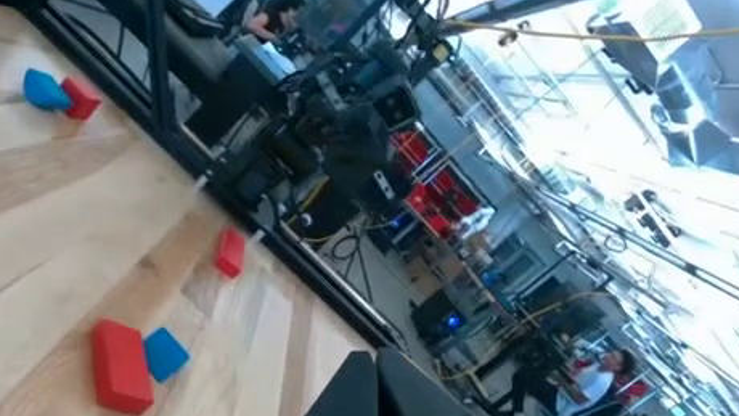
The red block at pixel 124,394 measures 1.2 inches across.
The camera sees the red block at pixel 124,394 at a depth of 12.2 inches.
